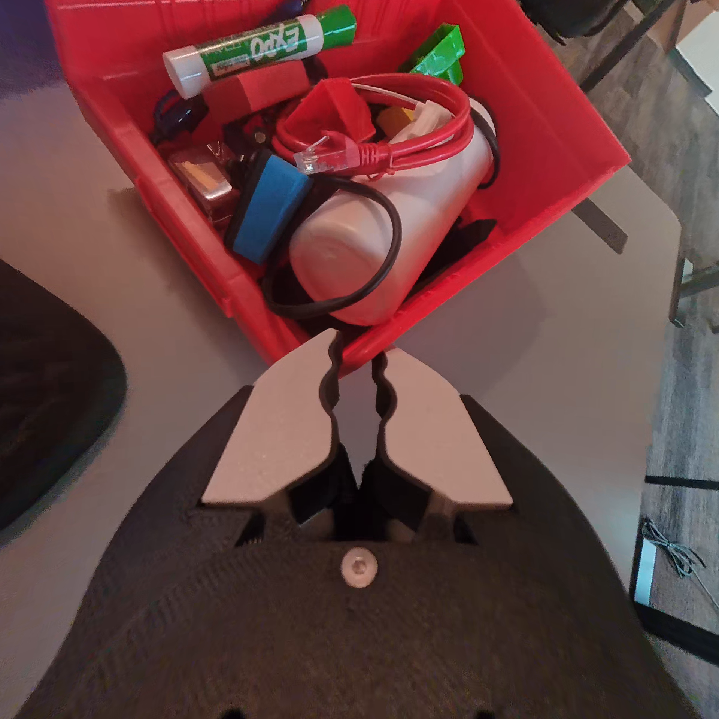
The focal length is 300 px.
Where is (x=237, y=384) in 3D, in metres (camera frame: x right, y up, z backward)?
(-0.078, -0.016, -0.191)

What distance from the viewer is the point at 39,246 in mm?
173

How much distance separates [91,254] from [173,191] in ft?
0.243

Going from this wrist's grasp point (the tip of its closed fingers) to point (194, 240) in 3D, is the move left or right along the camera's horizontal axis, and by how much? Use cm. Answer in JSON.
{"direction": "left", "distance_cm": 8.3}

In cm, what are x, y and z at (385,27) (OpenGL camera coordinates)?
(2.0, 26.0, -23.6)

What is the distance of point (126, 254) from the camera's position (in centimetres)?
18.8

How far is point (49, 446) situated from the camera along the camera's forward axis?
0.141 meters

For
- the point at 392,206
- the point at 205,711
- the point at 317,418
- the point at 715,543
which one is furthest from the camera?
the point at 715,543

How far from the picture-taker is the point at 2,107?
0.184 m

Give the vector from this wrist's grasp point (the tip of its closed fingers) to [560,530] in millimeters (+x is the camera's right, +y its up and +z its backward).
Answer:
(40, -42, 85)

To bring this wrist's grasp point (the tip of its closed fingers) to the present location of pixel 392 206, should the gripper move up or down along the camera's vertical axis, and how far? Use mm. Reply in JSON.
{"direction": "up", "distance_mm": 62}

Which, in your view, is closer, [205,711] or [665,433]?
[205,711]

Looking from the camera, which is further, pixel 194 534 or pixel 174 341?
pixel 174 341

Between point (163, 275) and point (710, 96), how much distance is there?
503.6cm

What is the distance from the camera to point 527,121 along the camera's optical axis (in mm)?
239

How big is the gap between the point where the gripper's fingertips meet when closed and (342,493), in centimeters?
10.7

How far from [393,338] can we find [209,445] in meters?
0.087

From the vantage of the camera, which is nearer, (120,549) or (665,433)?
(120,549)

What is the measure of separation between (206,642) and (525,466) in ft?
0.227

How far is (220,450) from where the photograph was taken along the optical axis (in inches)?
2.92

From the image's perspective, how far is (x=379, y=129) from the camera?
0.725 feet

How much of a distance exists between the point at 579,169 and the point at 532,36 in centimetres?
9.9

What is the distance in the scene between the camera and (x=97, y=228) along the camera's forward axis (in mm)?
185

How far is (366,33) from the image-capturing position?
0.231 m

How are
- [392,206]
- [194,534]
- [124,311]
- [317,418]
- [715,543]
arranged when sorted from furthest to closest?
[715,543]
[124,311]
[392,206]
[317,418]
[194,534]

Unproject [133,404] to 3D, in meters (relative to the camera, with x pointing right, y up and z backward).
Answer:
(-0.127, -0.026, -0.170)

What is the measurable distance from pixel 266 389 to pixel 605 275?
434 mm
